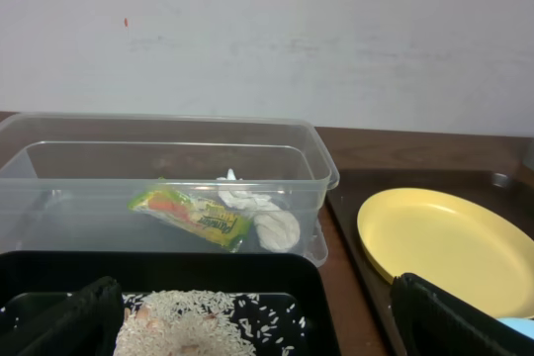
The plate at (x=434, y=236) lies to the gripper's right.
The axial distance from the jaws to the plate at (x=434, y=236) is 0.223 m.
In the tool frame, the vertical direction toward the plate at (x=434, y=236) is down.
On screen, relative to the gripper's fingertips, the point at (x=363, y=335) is lower.
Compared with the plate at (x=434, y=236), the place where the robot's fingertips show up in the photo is lower.
